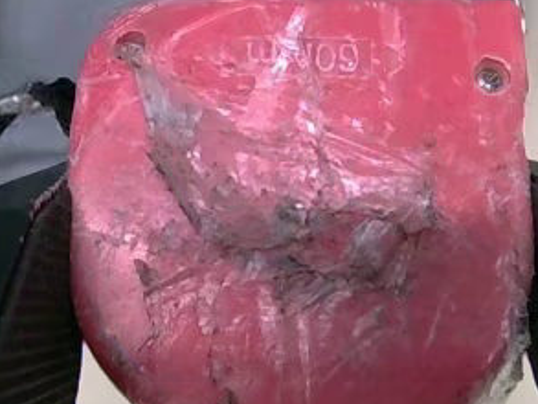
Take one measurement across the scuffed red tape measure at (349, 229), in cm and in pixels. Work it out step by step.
Physical size ≈ 5.2 cm
Endpoints: (74, 229), (529, 229)
Size in pixels = 529 − 74 = 455 px
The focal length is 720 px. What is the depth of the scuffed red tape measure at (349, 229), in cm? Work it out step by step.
Distance from the camera = focal length × physical size ÷ size in pixels = 720 × 5.2 ÷ 455 = 8.2 cm
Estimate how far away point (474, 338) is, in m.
0.079
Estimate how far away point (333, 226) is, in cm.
7.9
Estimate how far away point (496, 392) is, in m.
0.080
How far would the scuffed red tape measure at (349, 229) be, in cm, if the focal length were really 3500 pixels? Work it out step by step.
Distance from the camera = focal length × physical size ÷ size in pixels = 3500 × 5.2 ÷ 455 = 40.0 cm
